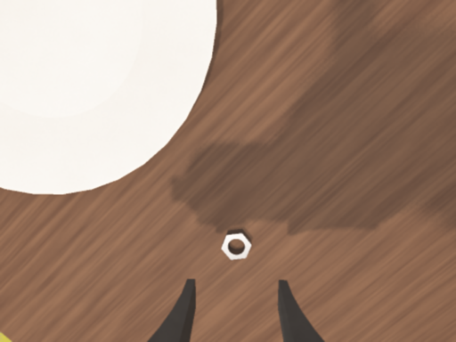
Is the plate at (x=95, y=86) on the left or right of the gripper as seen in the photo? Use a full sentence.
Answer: Relative to the end effector, the plate at (x=95, y=86) falls on the left.
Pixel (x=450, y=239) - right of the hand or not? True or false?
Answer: True.
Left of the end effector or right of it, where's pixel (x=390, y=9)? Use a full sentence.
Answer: In the photo, pixel (x=390, y=9) is found to the right of the gripper.
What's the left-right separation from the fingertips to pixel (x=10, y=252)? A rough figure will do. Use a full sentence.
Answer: The side offset from the fingertips to pixel (x=10, y=252) works out to 15 centimeters left.
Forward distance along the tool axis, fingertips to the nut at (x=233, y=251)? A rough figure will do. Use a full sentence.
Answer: In the gripper's forward direction, the gap from the tips to the nut at (x=233, y=251) measures 6 centimeters.
